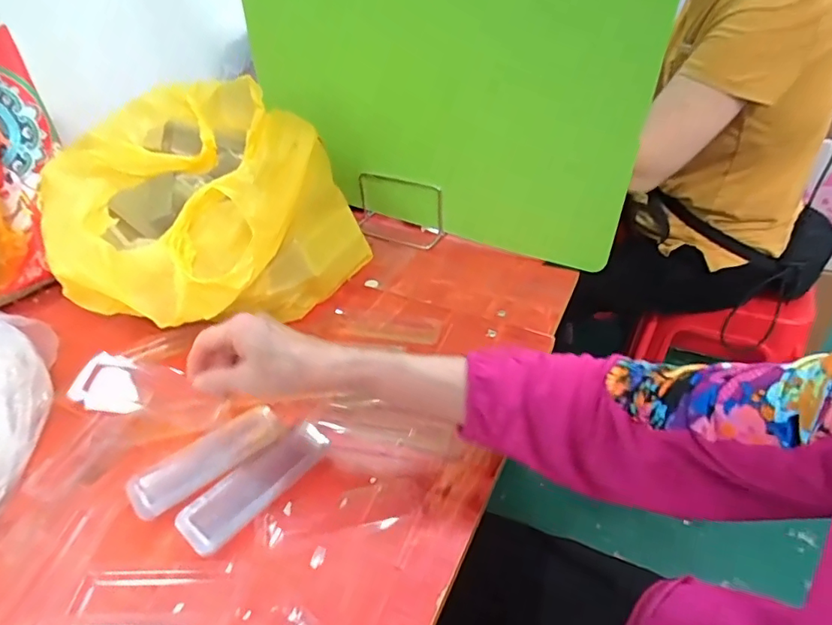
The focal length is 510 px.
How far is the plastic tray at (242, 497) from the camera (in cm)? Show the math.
Opposite edges: (186, 542), (317, 429)
Actual size ≈ 15.5 cm
Apparent size = √((317 − 186)² + (542 − 429)²) = 173 px
Distance from the camera = focal length × actual size ÷ apparent size = 510 × 15.5 ÷ 173 = 45.7 cm
